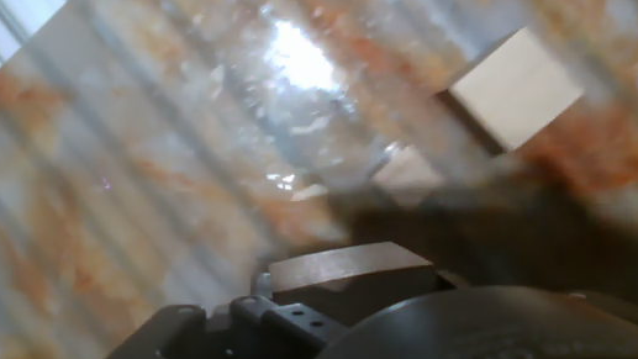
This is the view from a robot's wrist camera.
Question: open gripper how much for the medium cube located at (513, 86)?
Answer: 50 mm.

Question: How far is the medium cube located at (513, 86) from me, looking through this camera?
Answer: 304 mm.

Question: Camera-to-tiny cube located at (407, 172) range?
Answer: 327 mm.

